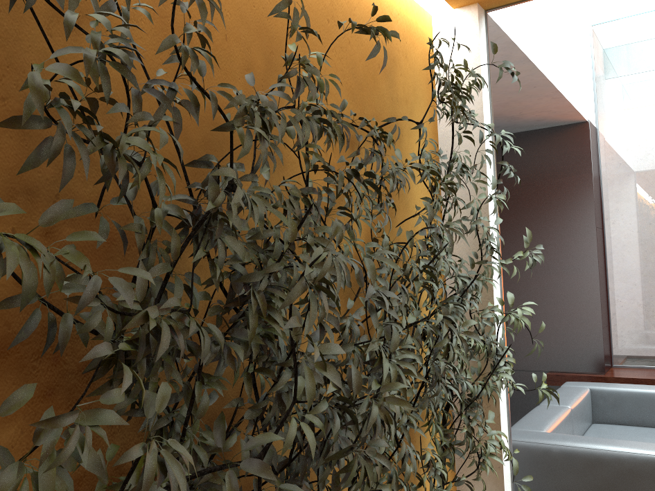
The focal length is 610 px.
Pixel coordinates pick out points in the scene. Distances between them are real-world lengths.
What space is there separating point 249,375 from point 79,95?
753 mm

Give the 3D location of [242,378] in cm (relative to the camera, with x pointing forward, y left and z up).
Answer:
(182, 25, -39)

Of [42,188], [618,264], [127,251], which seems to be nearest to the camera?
[42,188]

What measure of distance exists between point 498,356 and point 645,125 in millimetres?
4348

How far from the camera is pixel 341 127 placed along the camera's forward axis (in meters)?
1.89

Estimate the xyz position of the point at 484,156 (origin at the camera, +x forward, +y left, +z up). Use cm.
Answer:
(313, -80, 45)

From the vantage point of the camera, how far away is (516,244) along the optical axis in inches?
244

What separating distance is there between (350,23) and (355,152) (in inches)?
35.9

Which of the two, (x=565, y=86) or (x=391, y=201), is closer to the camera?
(x=391, y=201)

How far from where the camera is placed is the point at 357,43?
8.42ft

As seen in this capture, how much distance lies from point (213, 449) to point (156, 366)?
0.22 m

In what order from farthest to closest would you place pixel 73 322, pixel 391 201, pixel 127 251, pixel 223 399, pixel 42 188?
pixel 391 201 > pixel 223 399 > pixel 127 251 > pixel 42 188 > pixel 73 322

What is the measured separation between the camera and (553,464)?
335cm

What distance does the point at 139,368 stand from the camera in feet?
4.01

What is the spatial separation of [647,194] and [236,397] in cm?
549

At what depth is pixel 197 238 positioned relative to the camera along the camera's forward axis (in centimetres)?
141

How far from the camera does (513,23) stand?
12.3ft

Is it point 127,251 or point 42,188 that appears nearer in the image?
point 42,188

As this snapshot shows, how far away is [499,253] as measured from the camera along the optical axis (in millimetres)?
2788

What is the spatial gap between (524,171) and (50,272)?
18.8 feet

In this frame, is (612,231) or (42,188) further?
(612,231)

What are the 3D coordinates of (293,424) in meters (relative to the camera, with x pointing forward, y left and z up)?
(1.19, 0.07, -0.35)

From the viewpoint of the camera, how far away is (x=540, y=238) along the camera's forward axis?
19.9 ft
